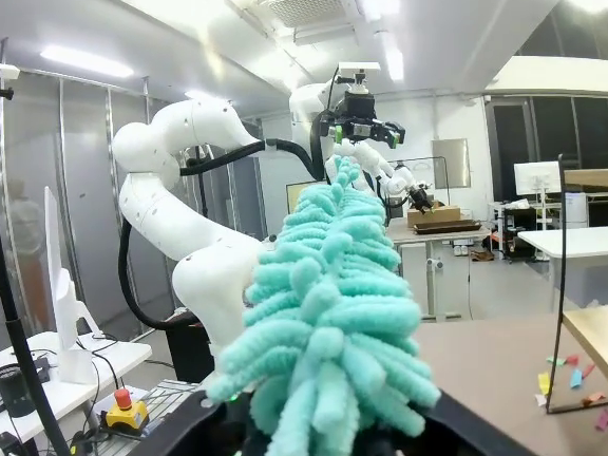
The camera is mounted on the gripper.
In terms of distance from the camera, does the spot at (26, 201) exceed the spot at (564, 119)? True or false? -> False
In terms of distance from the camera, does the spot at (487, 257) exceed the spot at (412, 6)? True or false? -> True
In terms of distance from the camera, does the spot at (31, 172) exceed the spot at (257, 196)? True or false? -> False
